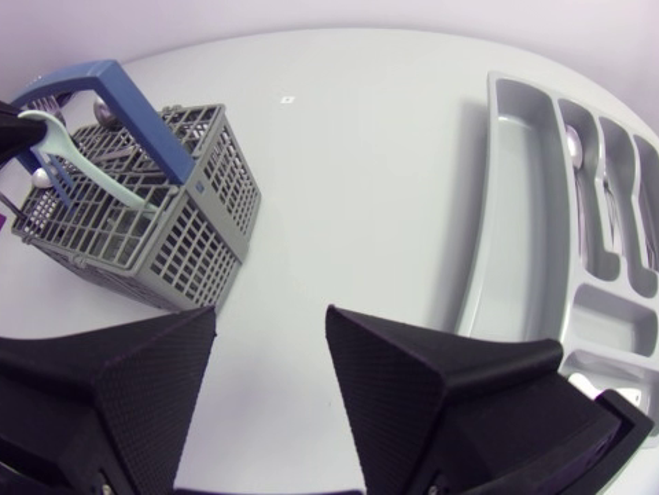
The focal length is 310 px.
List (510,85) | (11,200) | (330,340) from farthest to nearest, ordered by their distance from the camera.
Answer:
(11,200)
(510,85)
(330,340)

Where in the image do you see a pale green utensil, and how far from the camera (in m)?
(92,169), 0.137 m

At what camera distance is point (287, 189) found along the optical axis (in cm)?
31.7

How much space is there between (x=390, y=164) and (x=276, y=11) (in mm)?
470

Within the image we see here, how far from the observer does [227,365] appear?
0.772 feet

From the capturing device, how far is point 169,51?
61.1cm

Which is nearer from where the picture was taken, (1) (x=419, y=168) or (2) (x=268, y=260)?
(2) (x=268, y=260)

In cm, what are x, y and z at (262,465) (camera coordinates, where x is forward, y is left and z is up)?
(19.2, 4.2, -16.7)

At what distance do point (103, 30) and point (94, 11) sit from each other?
2.91 inches

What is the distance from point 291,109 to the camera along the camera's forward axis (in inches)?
15.19

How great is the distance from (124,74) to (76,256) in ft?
0.414

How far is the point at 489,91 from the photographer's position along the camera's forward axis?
28.0 centimetres

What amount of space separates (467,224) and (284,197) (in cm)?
18.2

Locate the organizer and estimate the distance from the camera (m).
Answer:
(507,180), 0.286 m

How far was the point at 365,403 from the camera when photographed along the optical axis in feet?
0.281

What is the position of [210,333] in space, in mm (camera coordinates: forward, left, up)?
(112, 45, -34)

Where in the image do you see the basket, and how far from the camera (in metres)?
(153, 222), 0.163 metres

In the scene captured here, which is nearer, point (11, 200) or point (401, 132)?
point (401, 132)

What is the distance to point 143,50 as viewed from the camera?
617mm

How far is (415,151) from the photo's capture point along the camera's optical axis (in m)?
0.321
